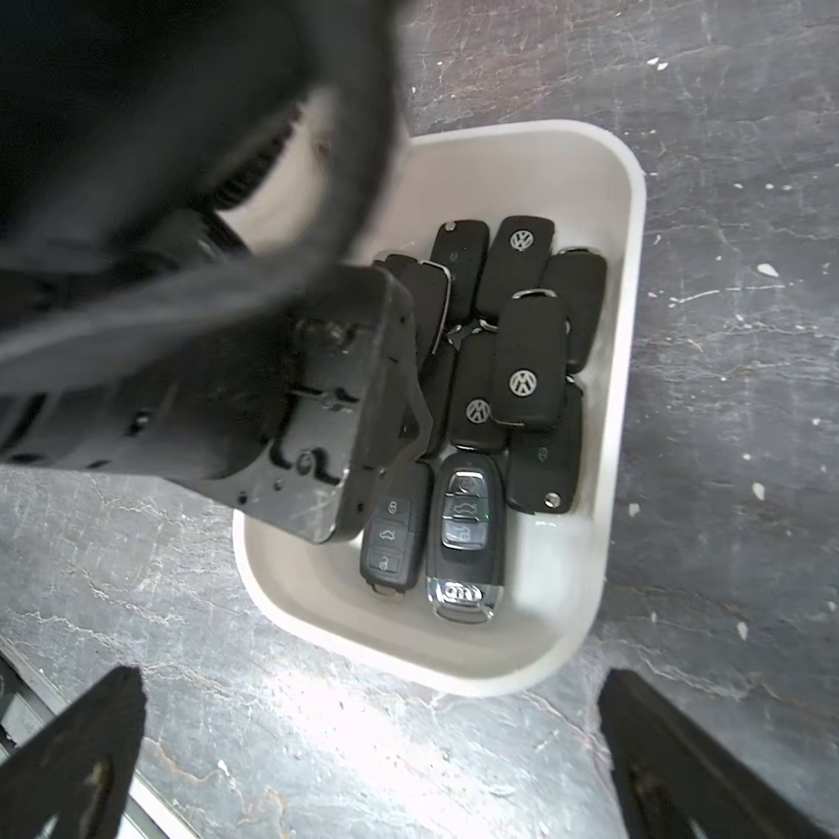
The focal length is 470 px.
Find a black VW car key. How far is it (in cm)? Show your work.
Position in the image: (531, 336)
Opposite edges: (520, 426), (539, 289)
Size in pixels = sqrt((539 - 520)**2 + (426 - 289)**2) = 138 px
Physical size ~ 7.0 cm
Distance from the camera = focal length * physical size / size in pixels = 470 * 7.0 / 138 = 23.8 cm
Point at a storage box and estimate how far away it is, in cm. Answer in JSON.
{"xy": [559, 170], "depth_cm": 24.7}
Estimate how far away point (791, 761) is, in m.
0.180
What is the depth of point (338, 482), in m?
0.115
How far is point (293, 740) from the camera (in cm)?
25.4
